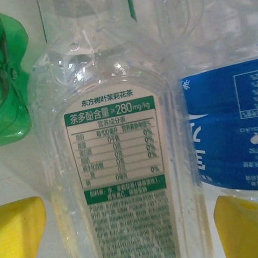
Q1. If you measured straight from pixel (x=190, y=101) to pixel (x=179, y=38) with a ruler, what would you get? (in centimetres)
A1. 5.6 cm

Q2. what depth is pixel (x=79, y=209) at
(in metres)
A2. Its depth is about 0.070 m.

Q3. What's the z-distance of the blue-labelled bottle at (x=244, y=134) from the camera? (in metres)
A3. Maybe 0.075 m.

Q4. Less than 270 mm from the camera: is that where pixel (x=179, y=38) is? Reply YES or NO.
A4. YES

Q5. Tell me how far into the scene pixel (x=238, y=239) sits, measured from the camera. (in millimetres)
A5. 77 mm or so.

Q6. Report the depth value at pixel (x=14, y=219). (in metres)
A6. 0.071 m.

